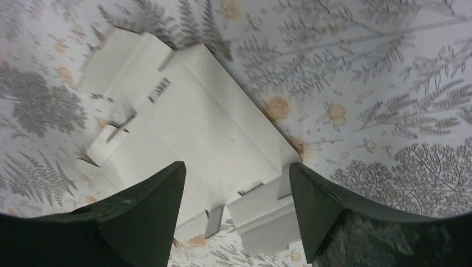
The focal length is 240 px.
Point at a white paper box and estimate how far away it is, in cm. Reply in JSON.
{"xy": [198, 125], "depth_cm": 21.8}
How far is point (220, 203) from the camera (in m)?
0.255
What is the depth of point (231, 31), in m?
0.174
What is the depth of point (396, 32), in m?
0.145
